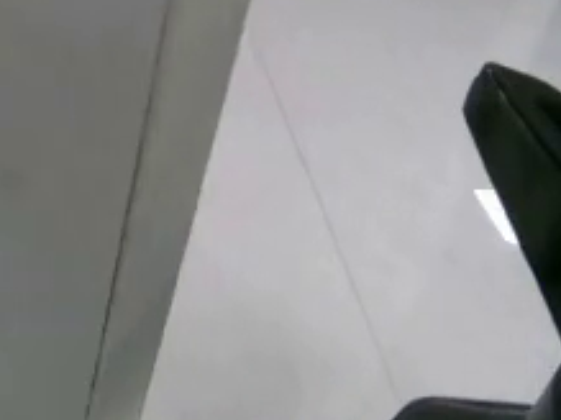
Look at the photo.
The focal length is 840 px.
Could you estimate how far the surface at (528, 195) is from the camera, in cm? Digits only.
12.2
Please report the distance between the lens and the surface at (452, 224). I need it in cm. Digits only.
124.2
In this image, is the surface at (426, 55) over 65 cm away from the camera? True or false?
true
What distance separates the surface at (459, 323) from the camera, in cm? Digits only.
109.3
